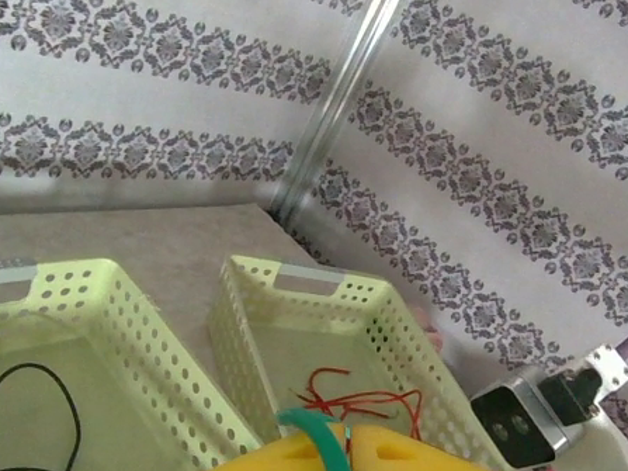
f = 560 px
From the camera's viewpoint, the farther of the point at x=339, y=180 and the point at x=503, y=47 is the point at x=339, y=180.
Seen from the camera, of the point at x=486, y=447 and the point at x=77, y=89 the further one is the point at x=77, y=89.
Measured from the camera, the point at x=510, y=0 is 0.66 m away.
